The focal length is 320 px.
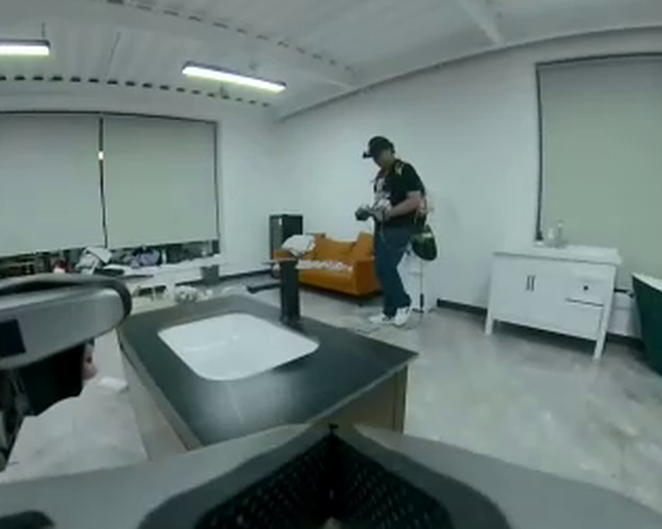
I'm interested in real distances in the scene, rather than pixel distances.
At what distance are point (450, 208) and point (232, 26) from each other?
9.480ft

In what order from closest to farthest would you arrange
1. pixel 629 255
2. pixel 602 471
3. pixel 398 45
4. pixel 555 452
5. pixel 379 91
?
pixel 602 471
pixel 555 452
pixel 629 255
pixel 398 45
pixel 379 91

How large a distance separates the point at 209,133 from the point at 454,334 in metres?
4.615

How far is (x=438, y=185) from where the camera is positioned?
11.111 ft

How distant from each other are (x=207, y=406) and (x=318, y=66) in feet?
12.611

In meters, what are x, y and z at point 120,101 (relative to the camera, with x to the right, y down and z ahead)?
(-2.944, -2.301, 3.747)

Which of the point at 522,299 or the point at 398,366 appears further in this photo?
the point at 522,299

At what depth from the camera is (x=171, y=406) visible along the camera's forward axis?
492 mm

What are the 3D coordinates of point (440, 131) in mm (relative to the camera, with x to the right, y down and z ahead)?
(1200, -1483, 3278)

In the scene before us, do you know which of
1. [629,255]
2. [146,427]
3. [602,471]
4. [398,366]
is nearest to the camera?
[398,366]

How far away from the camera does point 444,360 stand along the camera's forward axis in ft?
7.315

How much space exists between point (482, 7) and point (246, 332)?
2949mm

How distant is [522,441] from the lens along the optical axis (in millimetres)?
1281

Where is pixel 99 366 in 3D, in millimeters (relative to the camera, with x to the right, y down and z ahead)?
(-1793, 776, 2086)

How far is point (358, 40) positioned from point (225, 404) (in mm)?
3581

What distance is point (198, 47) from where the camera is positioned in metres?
2.976

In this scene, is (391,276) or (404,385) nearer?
(404,385)

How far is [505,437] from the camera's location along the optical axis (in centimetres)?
132.7

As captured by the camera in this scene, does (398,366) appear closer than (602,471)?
Yes

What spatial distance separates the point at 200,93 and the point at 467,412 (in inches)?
203.80

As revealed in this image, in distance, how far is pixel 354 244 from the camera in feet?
13.927

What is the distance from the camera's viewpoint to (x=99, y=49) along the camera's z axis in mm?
2636

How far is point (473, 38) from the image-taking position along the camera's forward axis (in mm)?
2605
